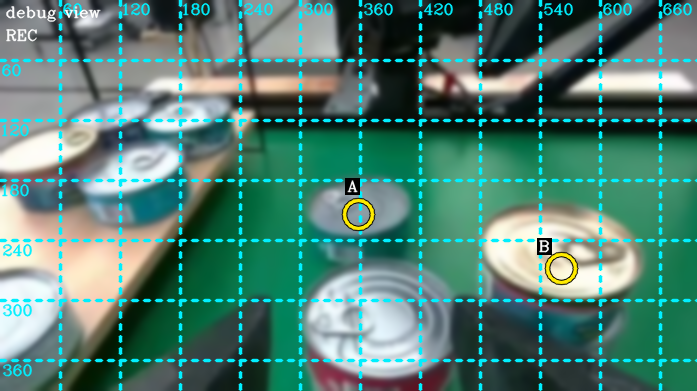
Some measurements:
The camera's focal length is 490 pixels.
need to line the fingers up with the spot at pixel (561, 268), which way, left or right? Right
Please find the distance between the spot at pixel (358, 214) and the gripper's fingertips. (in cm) 28.5 cm
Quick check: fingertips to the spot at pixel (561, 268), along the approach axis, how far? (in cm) 14.5 cm
